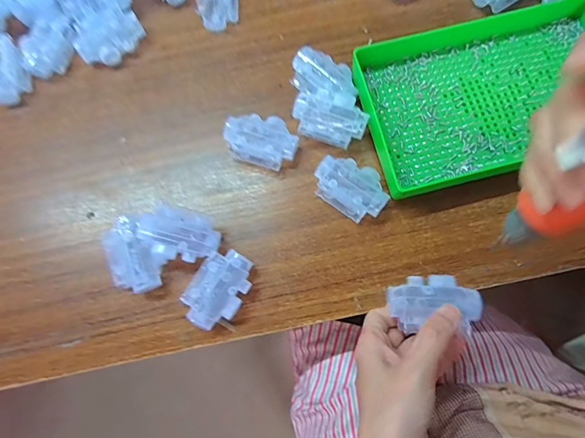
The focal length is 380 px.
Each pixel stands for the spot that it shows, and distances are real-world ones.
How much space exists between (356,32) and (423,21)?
74 millimetres

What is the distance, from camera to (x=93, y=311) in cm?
35.2

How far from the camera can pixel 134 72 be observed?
40.8 centimetres

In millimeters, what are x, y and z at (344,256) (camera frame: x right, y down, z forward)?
(49, 36, 358)

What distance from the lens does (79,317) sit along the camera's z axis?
13.81 inches

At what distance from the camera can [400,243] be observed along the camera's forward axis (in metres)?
0.360

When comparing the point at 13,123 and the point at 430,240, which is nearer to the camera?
the point at 430,240

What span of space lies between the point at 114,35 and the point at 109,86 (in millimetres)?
52

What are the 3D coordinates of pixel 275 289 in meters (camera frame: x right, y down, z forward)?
(-0.016, 0.065, 0.352)

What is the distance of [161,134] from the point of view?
0.389 metres

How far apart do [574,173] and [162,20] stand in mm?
416

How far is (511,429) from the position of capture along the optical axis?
1.205 feet

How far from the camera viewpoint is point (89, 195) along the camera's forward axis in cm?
37.7

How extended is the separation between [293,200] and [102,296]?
200mm

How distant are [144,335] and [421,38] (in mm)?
389

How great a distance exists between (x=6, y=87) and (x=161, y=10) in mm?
178

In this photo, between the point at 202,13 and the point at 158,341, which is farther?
the point at 202,13

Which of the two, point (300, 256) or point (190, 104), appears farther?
point (190, 104)

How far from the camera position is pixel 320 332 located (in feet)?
1.401

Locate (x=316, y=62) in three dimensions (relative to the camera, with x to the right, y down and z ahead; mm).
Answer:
(24, -153, 375)

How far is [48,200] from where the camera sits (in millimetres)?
375
